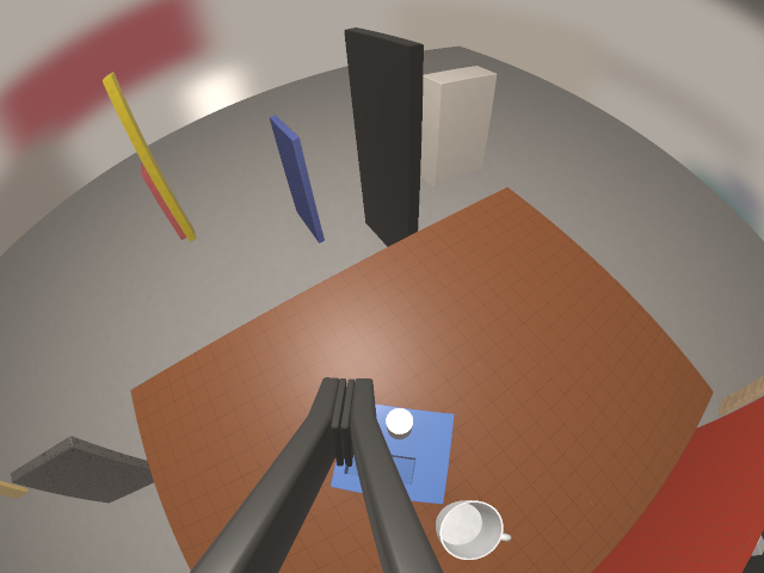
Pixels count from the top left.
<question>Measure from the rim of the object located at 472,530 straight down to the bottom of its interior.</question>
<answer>9.9 centimeters</answer>
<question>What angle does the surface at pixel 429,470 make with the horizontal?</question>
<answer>0°</answer>
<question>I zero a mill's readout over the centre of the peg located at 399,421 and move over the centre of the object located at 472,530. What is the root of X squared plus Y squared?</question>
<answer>19.2 centimeters</answer>
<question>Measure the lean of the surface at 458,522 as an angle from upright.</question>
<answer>90°</answer>
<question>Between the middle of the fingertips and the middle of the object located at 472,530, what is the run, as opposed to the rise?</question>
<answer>15.8 centimeters</answer>
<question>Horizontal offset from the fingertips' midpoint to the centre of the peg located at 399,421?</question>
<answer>6.5 centimeters</answer>
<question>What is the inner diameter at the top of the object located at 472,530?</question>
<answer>8.3 centimeters</answer>
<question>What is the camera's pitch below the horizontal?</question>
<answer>55°</answer>
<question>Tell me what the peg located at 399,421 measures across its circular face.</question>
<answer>3.9 centimeters</answer>
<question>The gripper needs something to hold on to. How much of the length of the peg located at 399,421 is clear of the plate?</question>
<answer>5.4 centimeters</answer>
